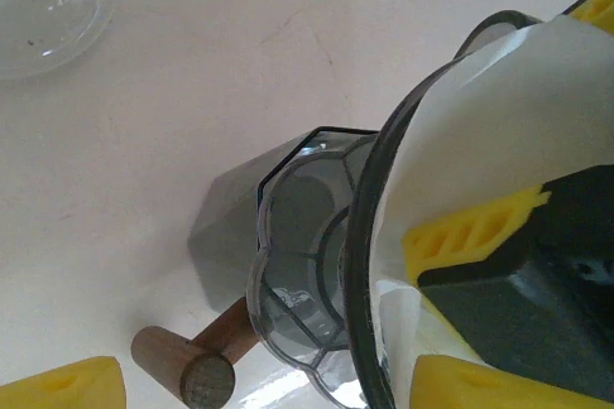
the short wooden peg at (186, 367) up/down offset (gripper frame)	down by 4.6 centimeters
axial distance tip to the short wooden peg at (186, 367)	5.0 centimeters
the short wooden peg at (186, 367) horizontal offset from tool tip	left by 2.5 centimeters
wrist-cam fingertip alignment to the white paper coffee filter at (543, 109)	right by 6.1 centimeters; up by 4.2 centimeters
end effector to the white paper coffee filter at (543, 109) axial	3.9 centimeters
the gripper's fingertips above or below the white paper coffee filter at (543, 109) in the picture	below
